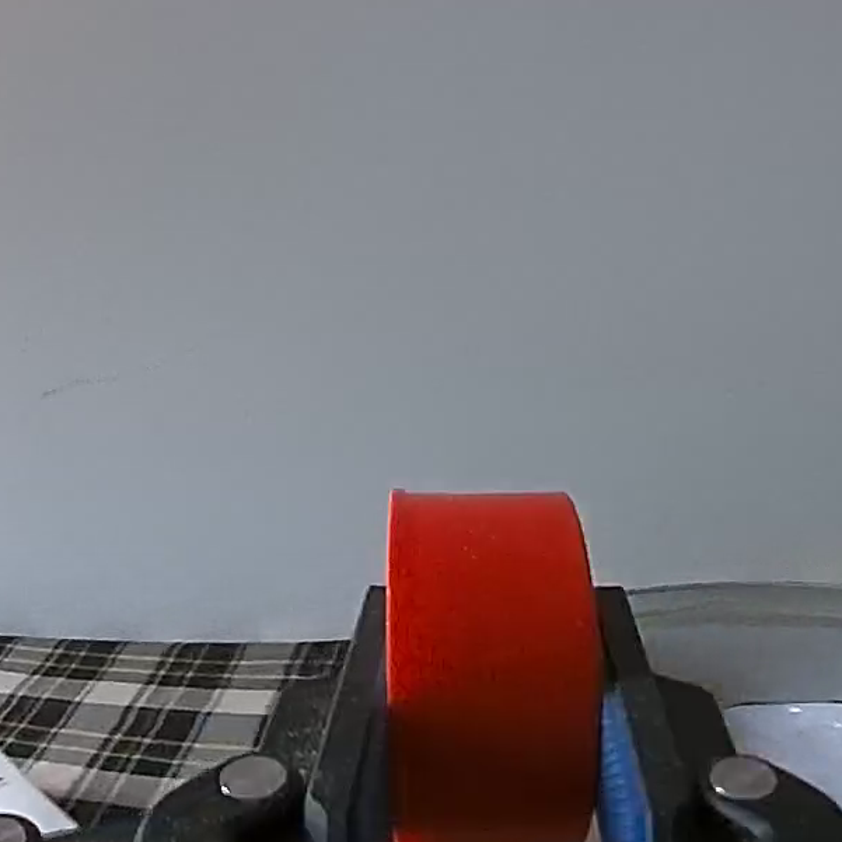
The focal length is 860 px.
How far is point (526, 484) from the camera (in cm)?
40.1
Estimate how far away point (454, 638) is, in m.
0.092
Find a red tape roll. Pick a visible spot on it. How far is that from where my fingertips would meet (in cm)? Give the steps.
Where the fingertips would meet: at (494, 628), depth ≈ 12.9 cm
Red tape roll: at (489, 586), depth ≈ 9.6 cm
Ahead = object depth − fingertip depth = 9.6 − 12.9 = -3.3 cm
Right of the fingertips ≈ -0.1 cm
Down from the fingertips ≈ -1.4 cm
Straight-line distance = √(ahead² + right² + down²) = √((-3.3)² + (-0.1)² + (-1.4)²) = 3.6 cm
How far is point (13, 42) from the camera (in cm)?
35.8
